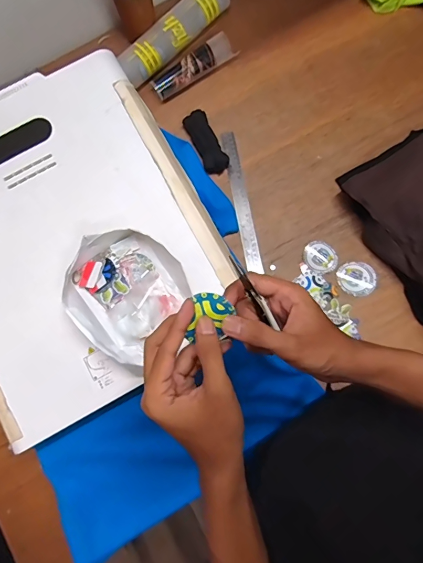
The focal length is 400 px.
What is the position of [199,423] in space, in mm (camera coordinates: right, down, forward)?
(-10, 117, 328)

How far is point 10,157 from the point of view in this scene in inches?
24.35

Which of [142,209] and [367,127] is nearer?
[142,209]

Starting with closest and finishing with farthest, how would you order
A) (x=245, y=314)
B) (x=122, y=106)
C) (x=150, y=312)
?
(x=245, y=314)
(x=150, y=312)
(x=122, y=106)

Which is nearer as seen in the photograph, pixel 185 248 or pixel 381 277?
pixel 185 248

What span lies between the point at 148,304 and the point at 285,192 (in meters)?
0.38

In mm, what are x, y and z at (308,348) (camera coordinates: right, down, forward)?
(86, 59, 349)

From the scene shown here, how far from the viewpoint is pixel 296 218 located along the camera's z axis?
76.4 cm

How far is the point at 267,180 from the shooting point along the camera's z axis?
0.77 meters

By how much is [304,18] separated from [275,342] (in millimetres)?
803

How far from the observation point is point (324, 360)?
350 mm

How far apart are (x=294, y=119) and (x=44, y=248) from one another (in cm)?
53.4

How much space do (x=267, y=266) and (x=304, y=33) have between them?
0.51m

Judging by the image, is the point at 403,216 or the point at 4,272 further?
the point at 403,216

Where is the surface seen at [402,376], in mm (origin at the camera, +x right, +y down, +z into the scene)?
(180, 90, 373)

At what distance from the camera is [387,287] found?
0.73m

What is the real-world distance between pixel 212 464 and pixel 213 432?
29 mm

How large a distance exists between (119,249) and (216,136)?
36.0cm

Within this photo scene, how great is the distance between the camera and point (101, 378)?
56.1 centimetres

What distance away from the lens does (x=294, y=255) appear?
0.75 meters

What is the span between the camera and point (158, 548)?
4.768ft

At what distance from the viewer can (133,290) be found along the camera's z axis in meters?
0.57

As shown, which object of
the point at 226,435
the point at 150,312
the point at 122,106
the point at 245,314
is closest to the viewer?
the point at 226,435
